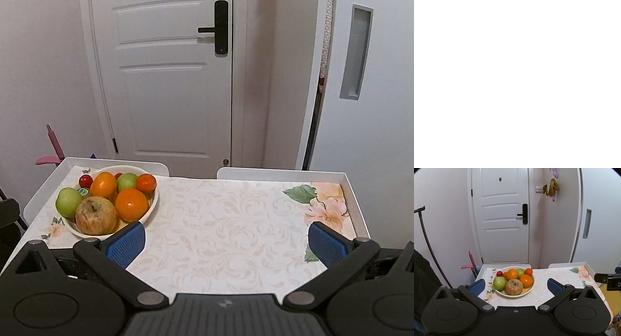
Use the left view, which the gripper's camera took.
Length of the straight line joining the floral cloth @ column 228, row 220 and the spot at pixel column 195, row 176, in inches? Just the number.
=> 48.7
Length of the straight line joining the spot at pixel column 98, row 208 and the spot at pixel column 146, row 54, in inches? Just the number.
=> 42.2
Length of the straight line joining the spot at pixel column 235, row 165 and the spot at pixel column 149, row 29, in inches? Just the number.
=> 37.0
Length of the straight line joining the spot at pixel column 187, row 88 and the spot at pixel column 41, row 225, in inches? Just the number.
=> 41.9
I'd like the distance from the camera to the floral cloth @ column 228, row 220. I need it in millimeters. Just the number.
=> 448
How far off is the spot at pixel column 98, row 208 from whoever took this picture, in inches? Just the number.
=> 15.4
